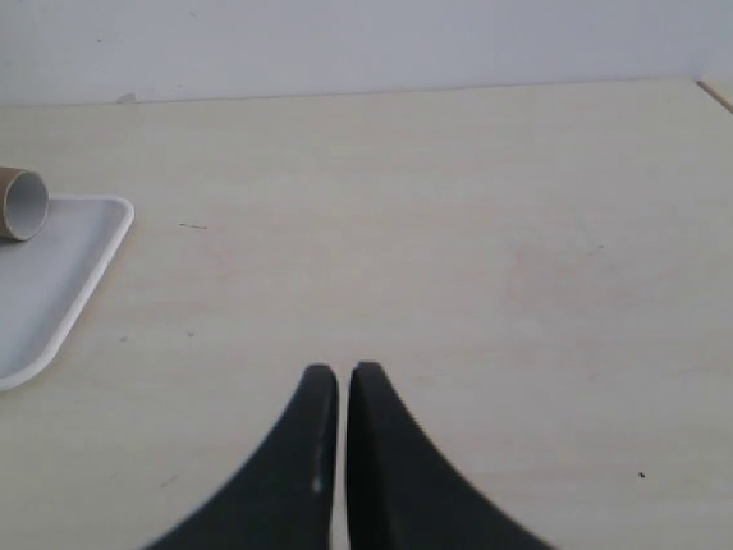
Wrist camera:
<question>To retreat from the tray @ (x=13, y=298), should a gripper at the image's centre head left or right in the picture?</question>
<answer>right</answer>
<question>Is a leftward sweep from the image centre the one that risks meeting the tray @ (x=13, y=298)?</question>
<answer>yes</answer>
